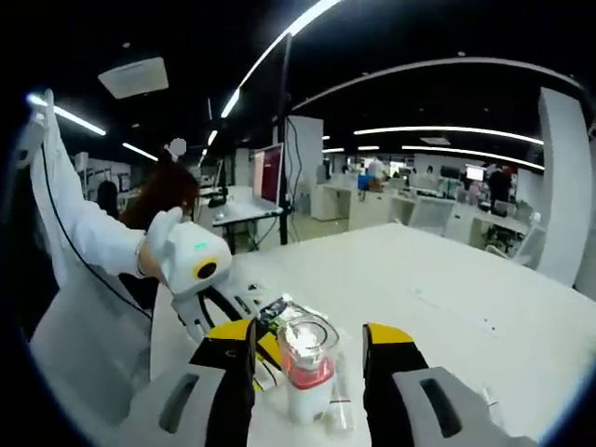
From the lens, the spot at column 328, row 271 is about 55.9cm away.
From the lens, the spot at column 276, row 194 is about 71.8cm away.
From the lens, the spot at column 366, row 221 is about 291.8cm away.
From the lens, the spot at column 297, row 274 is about 54.3cm away.
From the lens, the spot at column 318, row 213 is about 379.8cm away.
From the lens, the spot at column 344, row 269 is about 56.9cm away.
